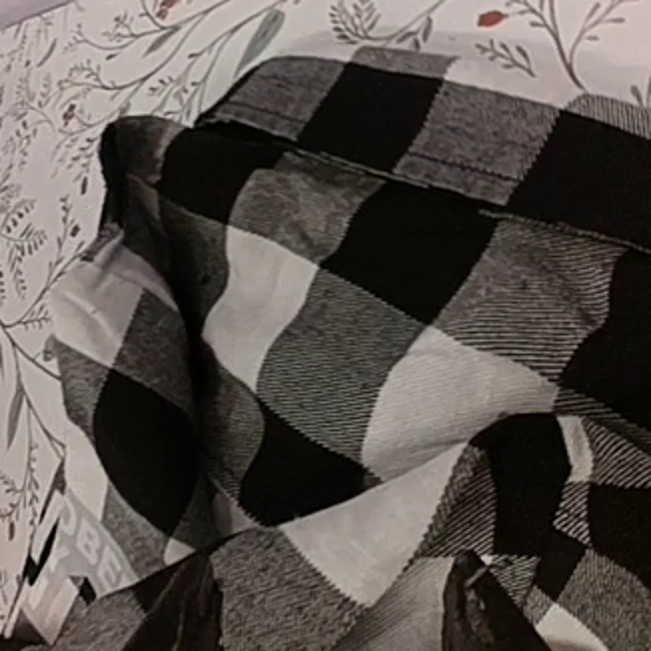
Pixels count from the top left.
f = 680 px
alignment offset from the tool axis to the cloth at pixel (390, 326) - 1.5 centimeters right and 0.0 centimeters up
gripper advance to level with the cloth - 7.1 centimeters
